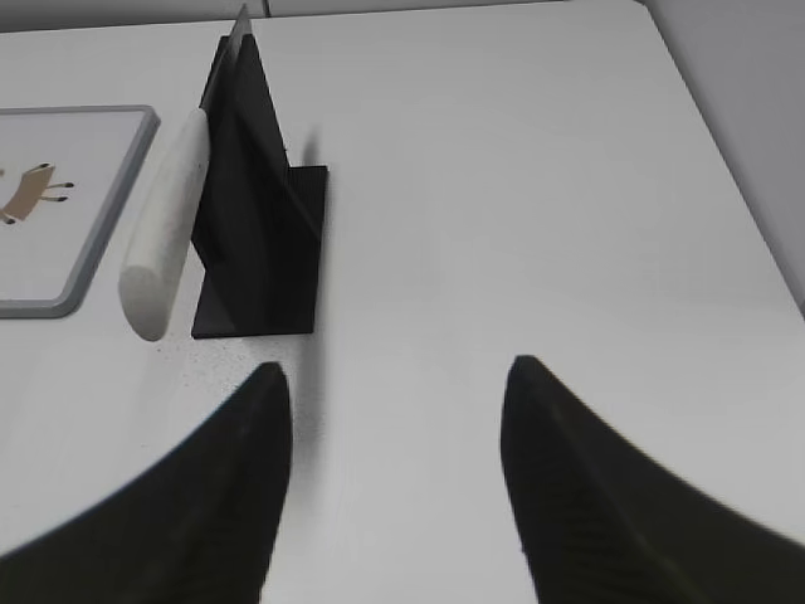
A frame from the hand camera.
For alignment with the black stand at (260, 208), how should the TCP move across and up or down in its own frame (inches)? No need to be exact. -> 3 in left and 2 in down.
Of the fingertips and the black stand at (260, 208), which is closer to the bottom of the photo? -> The fingertips.
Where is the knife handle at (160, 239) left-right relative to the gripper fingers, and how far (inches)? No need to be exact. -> 4 in left.
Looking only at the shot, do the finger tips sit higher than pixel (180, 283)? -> No.
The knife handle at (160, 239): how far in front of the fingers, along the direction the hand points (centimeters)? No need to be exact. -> Around 14 cm.
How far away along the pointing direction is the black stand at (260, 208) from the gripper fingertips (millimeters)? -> Around 275 mm.
